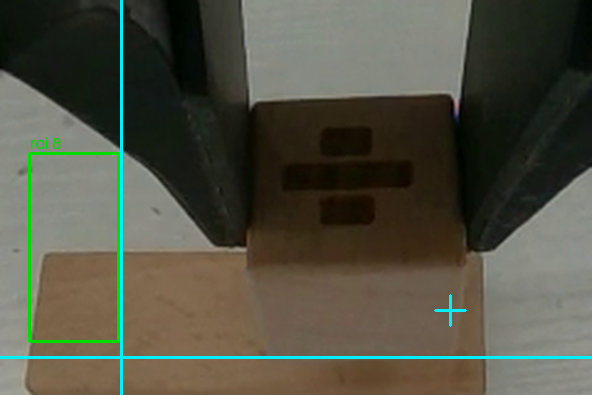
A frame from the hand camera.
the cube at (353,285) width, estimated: 3 cm.
